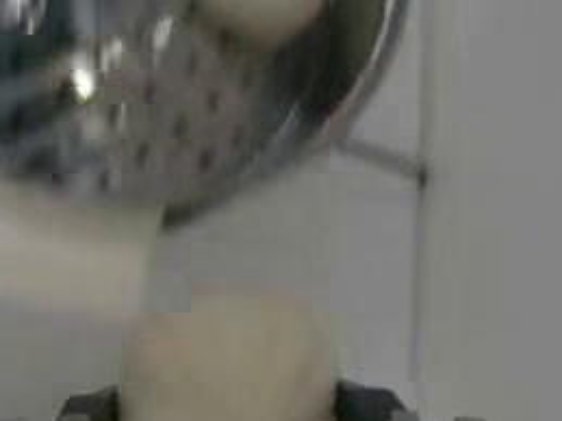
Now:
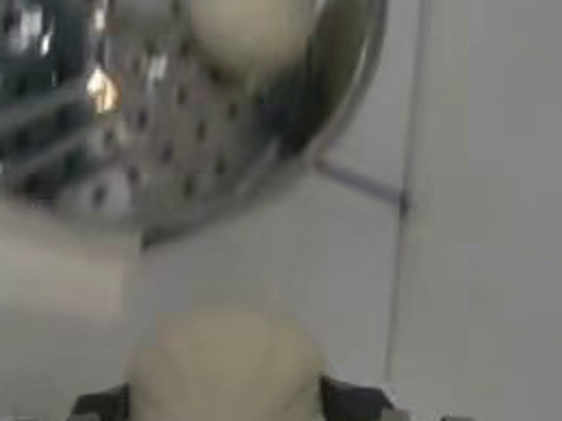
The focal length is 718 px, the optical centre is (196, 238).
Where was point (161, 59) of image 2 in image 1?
[166, 24]
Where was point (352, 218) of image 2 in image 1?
[370, 193]
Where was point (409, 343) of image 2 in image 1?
[437, 323]
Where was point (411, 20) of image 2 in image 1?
out of view
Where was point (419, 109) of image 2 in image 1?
[432, 76]
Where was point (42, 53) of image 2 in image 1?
[36, 21]
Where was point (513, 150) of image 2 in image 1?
[539, 111]
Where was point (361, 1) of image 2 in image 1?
out of view
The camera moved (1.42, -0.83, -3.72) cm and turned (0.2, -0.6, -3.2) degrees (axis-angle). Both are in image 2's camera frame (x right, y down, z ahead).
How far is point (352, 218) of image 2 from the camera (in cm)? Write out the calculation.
Match in image 1: (370, 193)
Lens distortion: small
Corrected for the turn = (370, 193) rotated by (-0.2, 0.6, 3.2) degrees = (380, 205)
Shift in x = 380 - 352 = 28 px
Pixels from centre = 380 - 196 = 184 px
Depth = (focal length * move right - pixels from centre * move ahead) / shift = (718 * 1.42 - 184 * (-3.72)) / 28 = (1019.56 - (-684.48)) / 28 = 1704.04 / 28 = 60.9 cm
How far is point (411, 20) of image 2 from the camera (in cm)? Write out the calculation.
Match in image 1: out of view, so can't triangulate
Depth by eye ~ 67.5 cm
